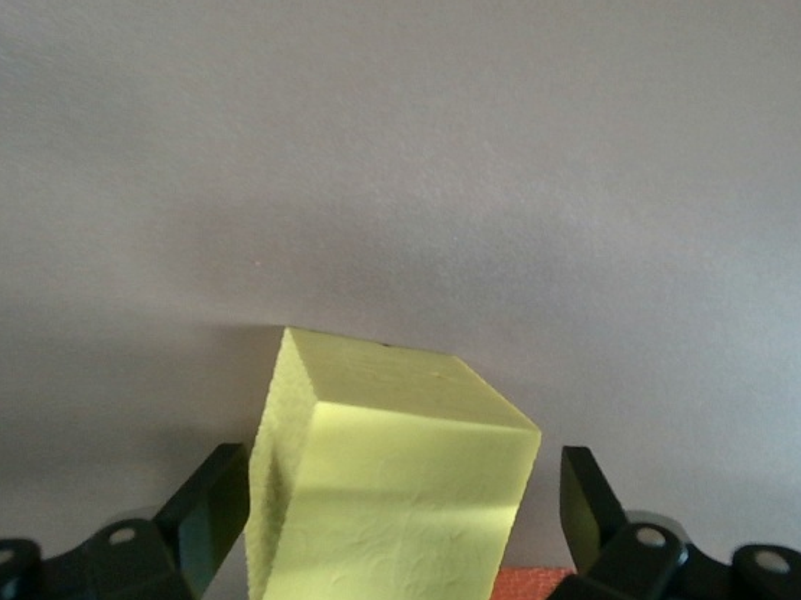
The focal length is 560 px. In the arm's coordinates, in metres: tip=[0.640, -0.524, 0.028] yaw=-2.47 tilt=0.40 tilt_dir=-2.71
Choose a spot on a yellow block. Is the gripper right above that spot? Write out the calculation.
Yellow block: pixel (394, 460)
Spot straight below the gripper: (403, 480)
Gap right in the picture ≈ -0.010 m
Gap up in the picture ≈ 0.022 m
Picture right, in the arm's axes = (cos(yaw), sin(yaw)) = (cos(-2.47), sin(-2.47)) = (-0.783, -0.622)
Picture up, in the arm's axes = (-sin(yaw), cos(yaw)) = (0.622, -0.783)
Move = gap right × picture right + gap up × picture up = -0.010 × (-0.783, -0.622) + 0.022 × (0.622, -0.783) = (0.022, -0.011) m
Target = tip + move = (0.640, -0.524) + (0.022, -0.011) = (0.662, -0.535) m
Length of the move = √(0.022² + (-0.011)²) = 0.025 m
Lined up (within 0.02 m)? 0.025 ≥ 0.02, so no
